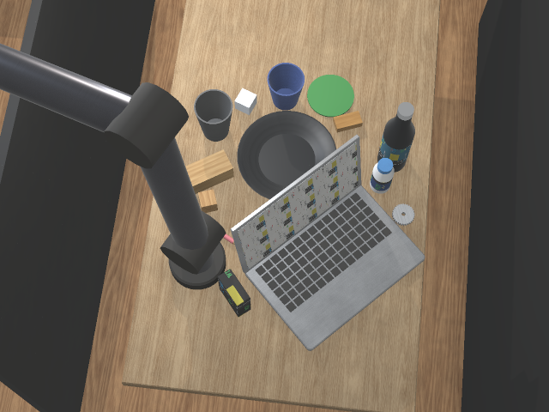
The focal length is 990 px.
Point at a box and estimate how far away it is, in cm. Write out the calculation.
Location: (234, 293)
Opposite edges: (221, 273), (246, 310)
Span in the image = sqrt((246 - 221)^2 + (310 - 273)^2) = 45 px
Physical span: about 9.0 cm
Distance from the camera = focal length * physical span / span in the image = 990 * 9.0 / 45 = 198.0 cm
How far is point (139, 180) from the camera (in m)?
2.915
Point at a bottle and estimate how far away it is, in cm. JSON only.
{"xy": [382, 176], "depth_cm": 196.1}
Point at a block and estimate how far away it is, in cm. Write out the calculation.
Location: (347, 121)
Opposite edges: (335, 124), (360, 118)
Span in the image = sqrt((360 - 335)^2 + (124 - 118)^2) = 26 px
Physical span: about 5.6 cm
Distance from the camera = focal length * physical span / span in the image = 990 * 5.6 / 26 = 213.2 cm
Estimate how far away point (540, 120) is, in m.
2.097
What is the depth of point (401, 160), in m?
2.003
